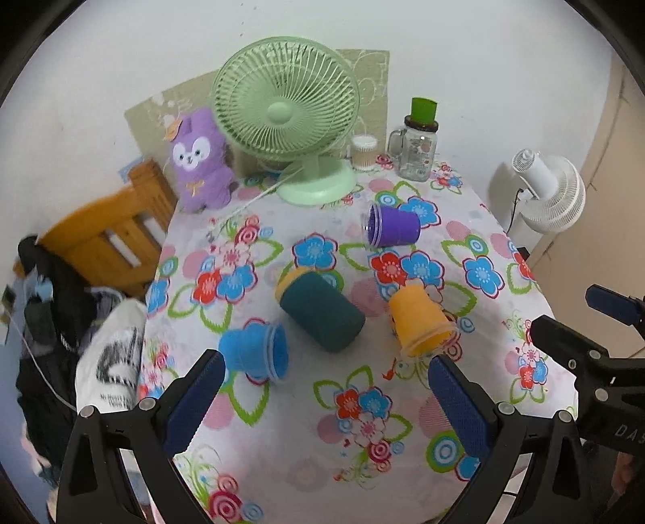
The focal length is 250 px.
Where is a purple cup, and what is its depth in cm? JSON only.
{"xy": [388, 226], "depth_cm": 35.3}
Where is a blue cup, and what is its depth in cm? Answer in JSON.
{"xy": [256, 350], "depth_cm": 25.6}
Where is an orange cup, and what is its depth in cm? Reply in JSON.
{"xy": [422, 326], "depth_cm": 25.7}
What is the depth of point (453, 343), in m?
0.303
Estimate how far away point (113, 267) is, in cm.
63.9
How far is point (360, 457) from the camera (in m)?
0.237
